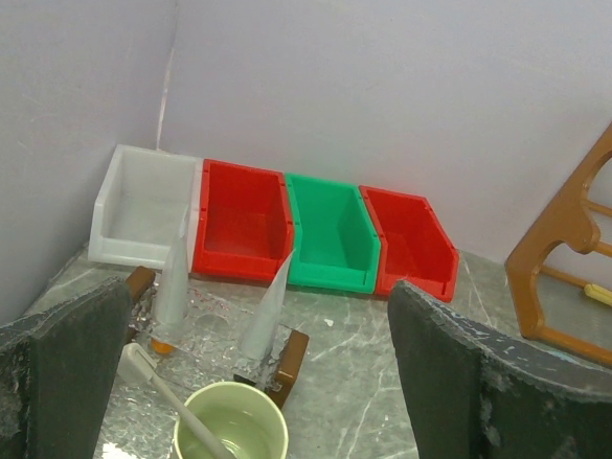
(1) Quick one: depth of the spot at x=67, y=125, in centimetres?
Solution: Estimated at 47 centimetres.
(2) What is the distance between the camera and the spot at x=223, y=369, in centimetres?
Solution: Approximately 46 centimetres.
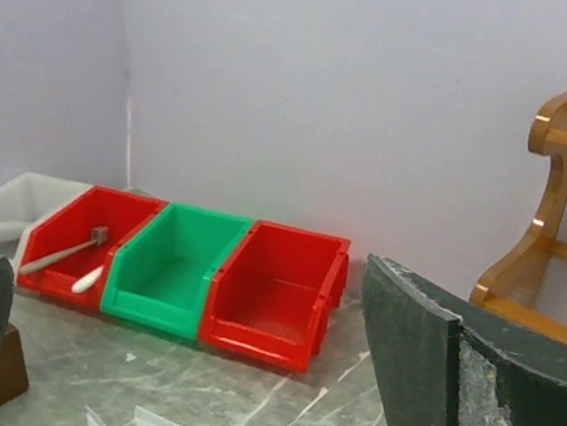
(3) Quick one: depth of the spot at x=363, y=107, in centimetres?
Solution: Estimated at 70 centimetres.
(4) What is the distance between the camera and the spot at x=338, y=142, in centimetres?
Solution: Approximately 73 centimetres.
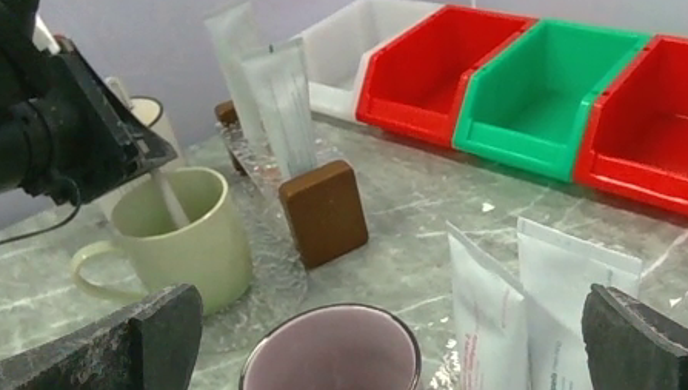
(5) Quick one: depth of the spot at x=582, y=121, in centimetres?
Solution: Estimated at 54 centimetres.
(6) What is the distance between the camera and the spot at x=608, y=349, in centimetres?
Solution: Approximately 12 centimetres.
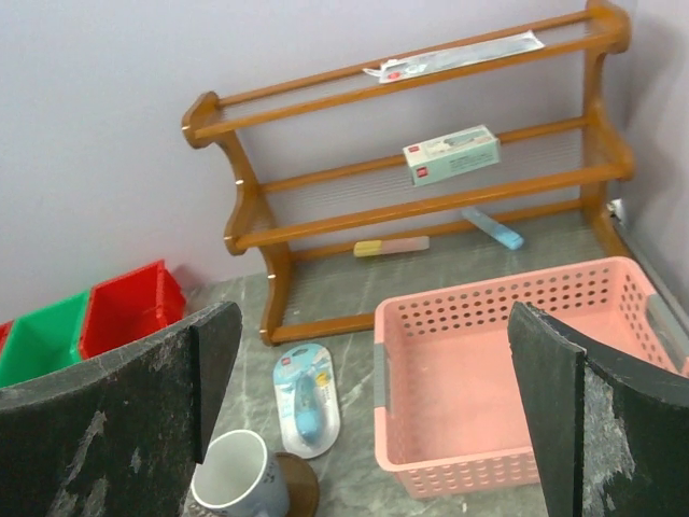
(7) Quick one: depth of the spot at x=67, y=183, in centimetres?
Solution: Estimated at 73 centimetres.
(8) What is the distance between the camera and the spot at x=660, y=129, in centimetres?
Solution: Approximately 53 centimetres.
